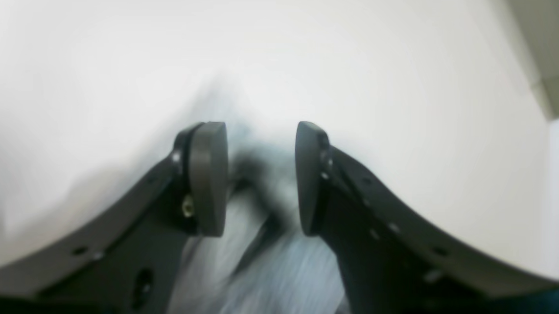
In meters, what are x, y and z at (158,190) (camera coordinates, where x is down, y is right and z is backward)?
(0.010, -0.035, -0.078)

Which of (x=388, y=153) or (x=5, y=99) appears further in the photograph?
(x=388, y=153)

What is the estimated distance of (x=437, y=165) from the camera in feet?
1.080

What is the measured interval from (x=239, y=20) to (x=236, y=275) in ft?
0.644

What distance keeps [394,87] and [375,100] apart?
0.034 m

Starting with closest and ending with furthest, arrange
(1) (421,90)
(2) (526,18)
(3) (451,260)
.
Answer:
1. (3) (451,260)
2. (1) (421,90)
3. (2) (526,18)

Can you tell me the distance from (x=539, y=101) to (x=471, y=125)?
234 millimetres

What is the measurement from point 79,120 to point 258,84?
0.124 metres

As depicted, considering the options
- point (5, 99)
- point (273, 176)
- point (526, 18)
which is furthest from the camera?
point (526, 18)

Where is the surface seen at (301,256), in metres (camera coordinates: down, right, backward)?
(0.085, 0.019, -0.231)

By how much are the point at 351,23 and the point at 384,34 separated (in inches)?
1.92

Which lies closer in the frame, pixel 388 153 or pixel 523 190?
pixel 388 153

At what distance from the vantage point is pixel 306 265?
234 mm

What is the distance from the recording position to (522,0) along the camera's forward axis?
0.450 meters

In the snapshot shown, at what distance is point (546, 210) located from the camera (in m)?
0.471

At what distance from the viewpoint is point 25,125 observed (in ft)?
0.480

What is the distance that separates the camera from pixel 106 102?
0.165 metres

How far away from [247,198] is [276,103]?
81mm

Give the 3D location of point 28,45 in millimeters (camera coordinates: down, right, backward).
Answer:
(-63, -142, -147)

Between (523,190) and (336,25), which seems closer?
(336,25)

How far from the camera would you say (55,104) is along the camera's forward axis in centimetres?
15.3

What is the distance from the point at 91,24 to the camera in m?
0.161

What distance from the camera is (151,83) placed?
0.178 meters
